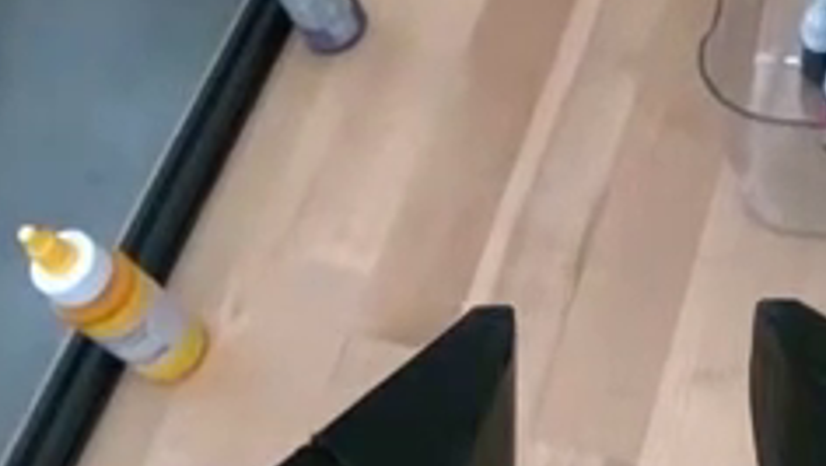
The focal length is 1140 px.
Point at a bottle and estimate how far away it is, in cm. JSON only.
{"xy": [117, 306], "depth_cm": 45.5}
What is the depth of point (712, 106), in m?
0.533
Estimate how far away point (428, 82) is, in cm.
57.1
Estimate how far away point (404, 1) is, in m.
0.601
